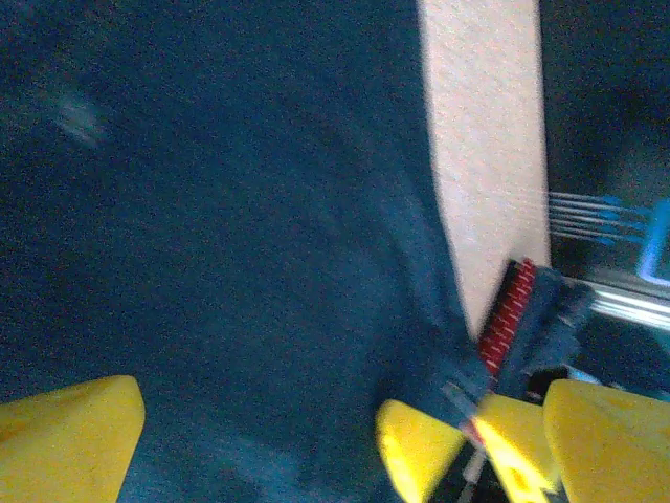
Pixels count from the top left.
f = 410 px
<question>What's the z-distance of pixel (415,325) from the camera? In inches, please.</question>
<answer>12.1 inches</answer>
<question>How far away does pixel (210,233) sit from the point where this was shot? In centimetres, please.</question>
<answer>15.3 centimetres</answer>
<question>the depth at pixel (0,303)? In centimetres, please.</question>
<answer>11.0 centimetres</answer>
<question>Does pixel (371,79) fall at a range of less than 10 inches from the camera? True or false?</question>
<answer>true</answer>
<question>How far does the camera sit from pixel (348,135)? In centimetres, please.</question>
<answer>20.5 centimetres</answer>
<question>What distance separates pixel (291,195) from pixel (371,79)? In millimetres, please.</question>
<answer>80 millimetres</answer>
